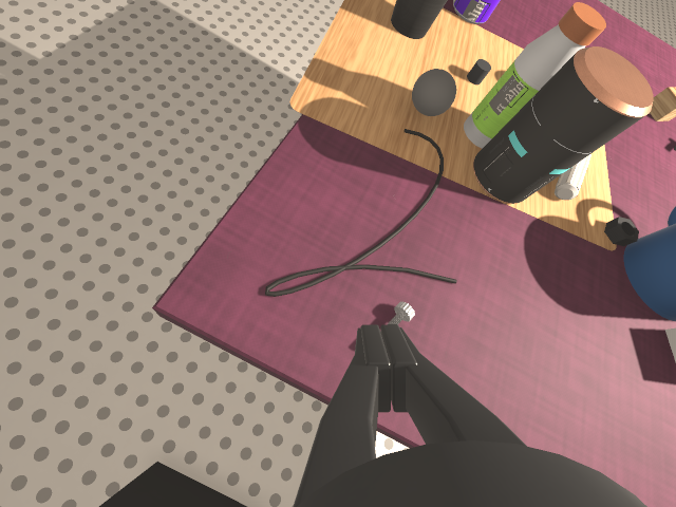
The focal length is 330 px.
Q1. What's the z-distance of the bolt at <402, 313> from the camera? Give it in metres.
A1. Roughly 0.242 meters.

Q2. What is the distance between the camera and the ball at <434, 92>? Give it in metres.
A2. Roughly 0.313 meters.

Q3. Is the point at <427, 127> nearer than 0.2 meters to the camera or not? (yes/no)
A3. No.

